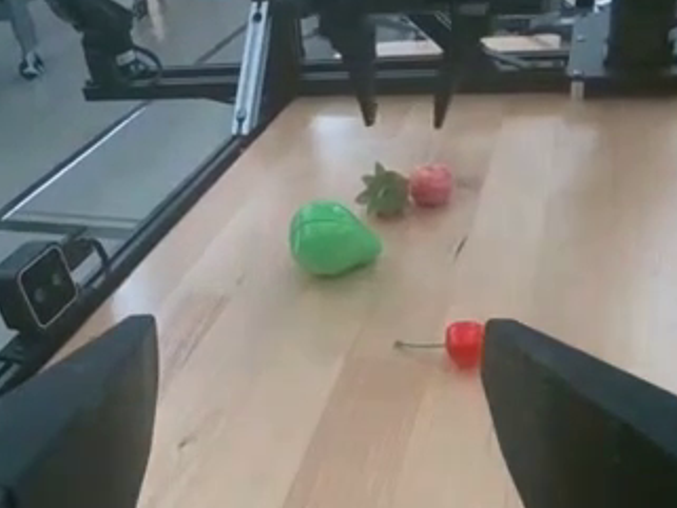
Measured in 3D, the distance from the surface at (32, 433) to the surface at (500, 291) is 39.5 cm.
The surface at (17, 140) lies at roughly 325.7 cm from the camera.
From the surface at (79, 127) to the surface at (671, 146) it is 319.8 cm.
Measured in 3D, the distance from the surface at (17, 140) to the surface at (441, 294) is 332.7 cm.
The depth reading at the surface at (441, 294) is 44.3 cm.
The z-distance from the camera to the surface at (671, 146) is 57.9 cm.
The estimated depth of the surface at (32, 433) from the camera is 6.2 cm.
